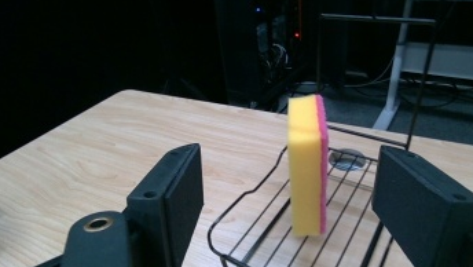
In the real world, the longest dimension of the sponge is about 12.5 centimeters.
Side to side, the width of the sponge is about 2.8 centimeters.
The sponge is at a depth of 23.4 centimeters.
